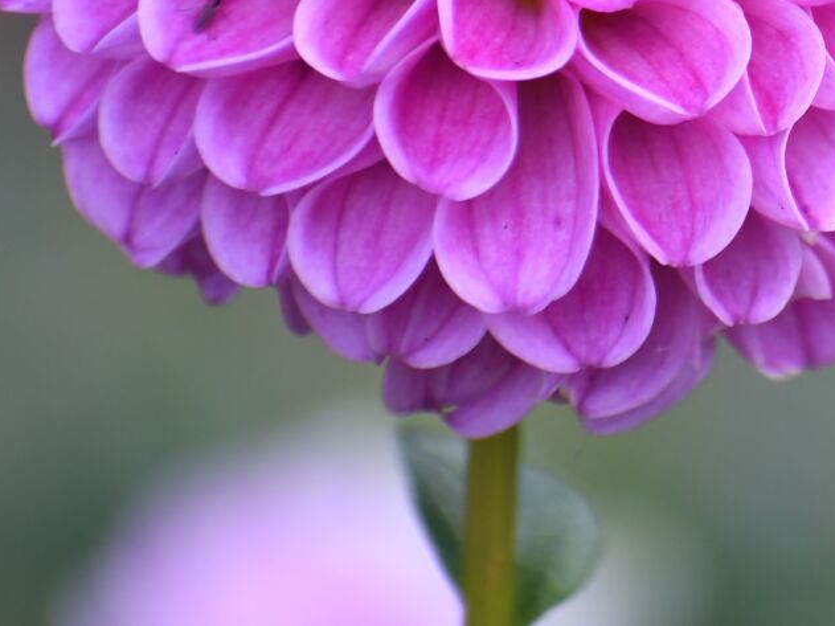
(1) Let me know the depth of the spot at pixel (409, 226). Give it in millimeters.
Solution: 262 millimeters
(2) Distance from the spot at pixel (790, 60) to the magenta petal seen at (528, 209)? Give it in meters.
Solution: 0.025 meters
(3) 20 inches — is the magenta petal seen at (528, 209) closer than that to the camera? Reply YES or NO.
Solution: YES
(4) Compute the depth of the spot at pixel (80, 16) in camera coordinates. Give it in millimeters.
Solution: 263 millimeters
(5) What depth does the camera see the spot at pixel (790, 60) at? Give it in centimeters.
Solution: 26.6 centimeters
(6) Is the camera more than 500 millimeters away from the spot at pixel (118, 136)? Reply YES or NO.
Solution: NO
